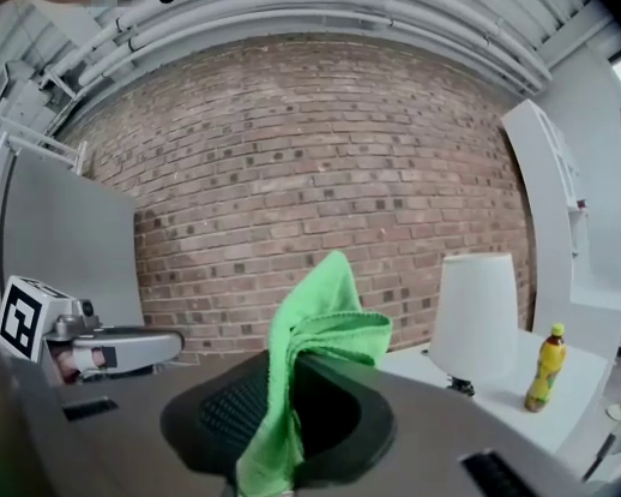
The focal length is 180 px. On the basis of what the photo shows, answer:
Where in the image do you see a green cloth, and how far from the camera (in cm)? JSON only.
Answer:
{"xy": [315, 324], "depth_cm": 10.2}

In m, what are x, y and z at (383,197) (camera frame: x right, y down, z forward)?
(0.291, -0.204, 0.699)

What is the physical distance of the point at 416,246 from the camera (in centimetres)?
70.2

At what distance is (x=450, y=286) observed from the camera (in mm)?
255

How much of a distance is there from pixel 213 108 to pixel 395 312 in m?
1.202

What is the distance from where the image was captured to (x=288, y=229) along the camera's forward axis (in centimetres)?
65.4

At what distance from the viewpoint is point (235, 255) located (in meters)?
0.629

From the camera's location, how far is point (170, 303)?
589 mm

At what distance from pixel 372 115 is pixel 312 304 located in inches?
37.05

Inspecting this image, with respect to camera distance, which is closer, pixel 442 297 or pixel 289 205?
pixel 442 297

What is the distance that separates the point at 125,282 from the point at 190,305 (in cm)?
27.1

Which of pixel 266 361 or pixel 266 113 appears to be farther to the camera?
pixel 266 113

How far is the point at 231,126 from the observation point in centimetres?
66.1

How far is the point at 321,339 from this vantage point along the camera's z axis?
9.8 cm

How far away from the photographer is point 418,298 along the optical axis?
690 millimetres

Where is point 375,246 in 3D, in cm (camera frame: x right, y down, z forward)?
(25.1, -0.8, 68.3)

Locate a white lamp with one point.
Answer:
(478, 312)

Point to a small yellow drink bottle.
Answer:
(549,369)

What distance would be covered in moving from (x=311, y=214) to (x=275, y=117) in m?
0.467

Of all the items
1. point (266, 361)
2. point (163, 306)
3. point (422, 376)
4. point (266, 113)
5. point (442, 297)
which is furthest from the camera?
point (266, 113)
